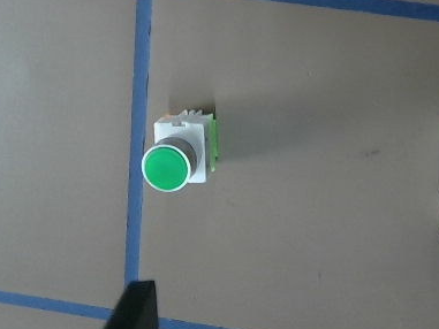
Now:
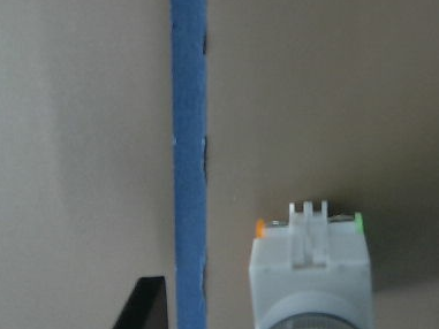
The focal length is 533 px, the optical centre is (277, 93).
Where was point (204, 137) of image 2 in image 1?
[147, 74]
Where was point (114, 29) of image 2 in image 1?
[110, 20]
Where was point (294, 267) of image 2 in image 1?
[173, 125]
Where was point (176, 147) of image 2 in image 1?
[134, 78]
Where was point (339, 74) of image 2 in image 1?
[208, 49]
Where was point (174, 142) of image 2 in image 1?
[133, 75]
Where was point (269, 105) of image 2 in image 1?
[177, 61]
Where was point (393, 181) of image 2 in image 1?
[233, 102]
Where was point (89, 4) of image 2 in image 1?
[100, 8]
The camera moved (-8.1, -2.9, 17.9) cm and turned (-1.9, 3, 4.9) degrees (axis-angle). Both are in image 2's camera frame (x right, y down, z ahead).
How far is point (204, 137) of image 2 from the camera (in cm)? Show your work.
Match in image 1: (147, 74)
Lens distortion: small
Without the rotation = (147, 74) rotated by (1.9, -3, -4.9) degrees = (115, 68)
Disparity in x = 115 - 204 = -89 px
Pixels from centre = 115 - 277 = -162 px
Depth = (focal length · move right - pixels from centre · move ahead) / disparity = (533 · (-8.1) - (-162) · 17.9) / (-89) = (-4317.3 - (-2899.8)) / (-89) = -1417.5 / (-89) = 15.9 cm
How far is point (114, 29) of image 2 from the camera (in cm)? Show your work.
Match in image 1: (110, 20)
Lens distortion: small
Without the rotation = (110, 20) rotated by (1.9, -3, -4.9) degrees = (71, 17)
Disparity in x = 71 - 114 = -43 px
Pixels from centre = 71 - 277 = -206 px
Depth = (focal length · move right - pixels from centre · move ahead) / disparity = (533 · (-8.1) - (-206) · 17.9) / (-43) = (-4317.3 - (-3687.4)) / (-43) = -629.9 / (-43) = 14.6 cm
